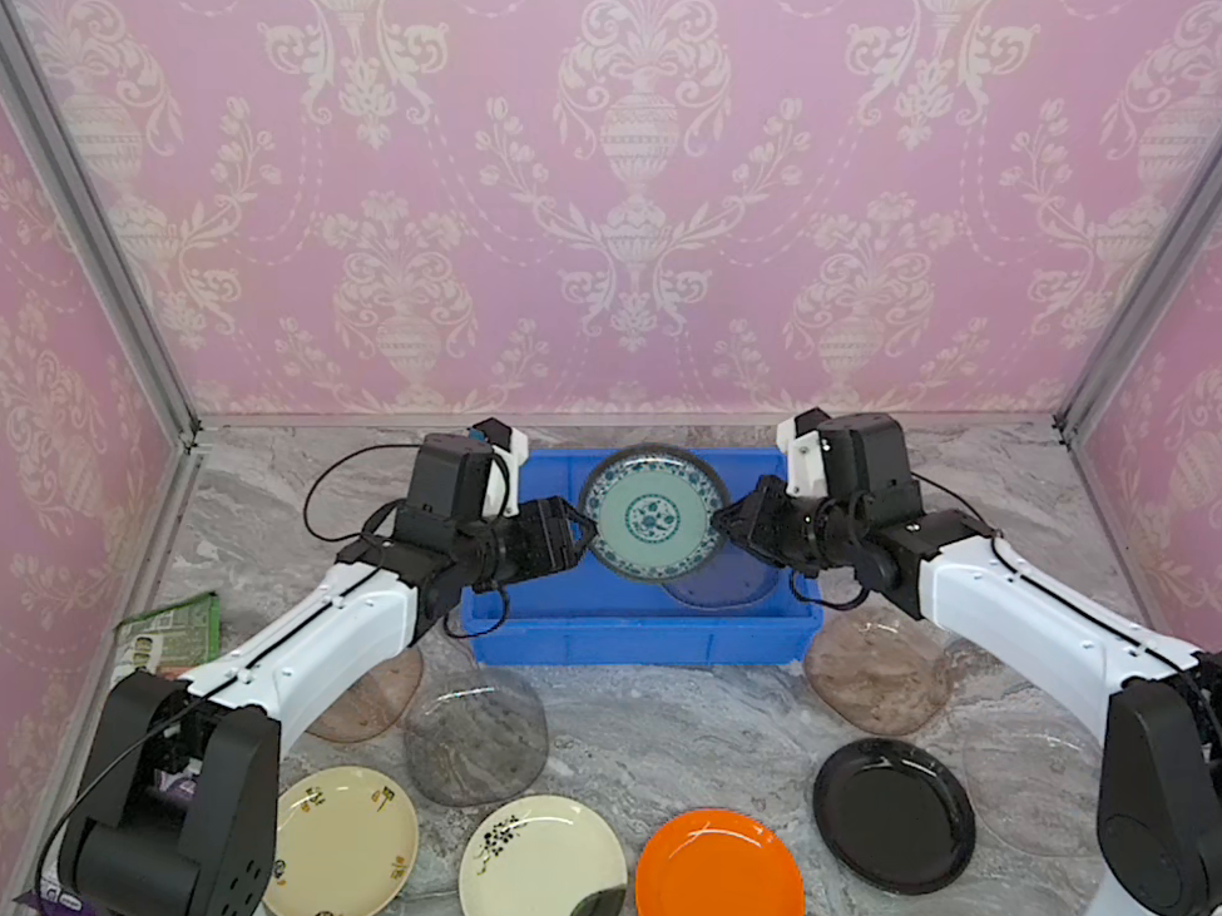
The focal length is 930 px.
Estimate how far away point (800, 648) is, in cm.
97.1
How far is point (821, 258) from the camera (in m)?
1.082
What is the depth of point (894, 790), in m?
0.894
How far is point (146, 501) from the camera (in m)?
1.200
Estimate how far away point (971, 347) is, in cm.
118.6
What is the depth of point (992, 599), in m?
0.606
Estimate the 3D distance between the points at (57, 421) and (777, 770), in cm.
84.0
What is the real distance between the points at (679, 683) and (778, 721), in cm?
10.9
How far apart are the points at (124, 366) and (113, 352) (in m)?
0.026
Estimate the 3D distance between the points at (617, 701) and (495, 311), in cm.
49.5
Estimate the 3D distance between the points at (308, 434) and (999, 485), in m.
0.892
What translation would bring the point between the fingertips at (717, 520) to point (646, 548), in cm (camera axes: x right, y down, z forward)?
-7.1, 2.7, -0.5
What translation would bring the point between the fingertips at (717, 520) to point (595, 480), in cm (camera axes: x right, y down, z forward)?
-12.0, -4.0, 2.0
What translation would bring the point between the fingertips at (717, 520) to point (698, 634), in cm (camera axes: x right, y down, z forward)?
-1.1, 12.0, 5.8
